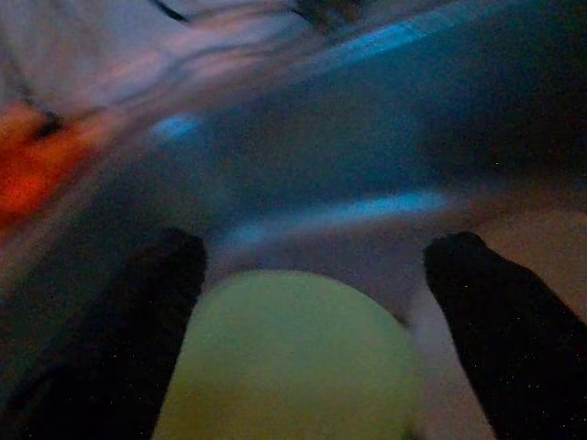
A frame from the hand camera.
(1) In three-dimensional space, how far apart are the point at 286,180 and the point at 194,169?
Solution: Approximately 9.2 centimeters
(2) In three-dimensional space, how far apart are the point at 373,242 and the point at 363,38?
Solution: Approximately 17.6 centimeters
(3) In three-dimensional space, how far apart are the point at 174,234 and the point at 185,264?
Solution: Approximately 1.0 centimeters
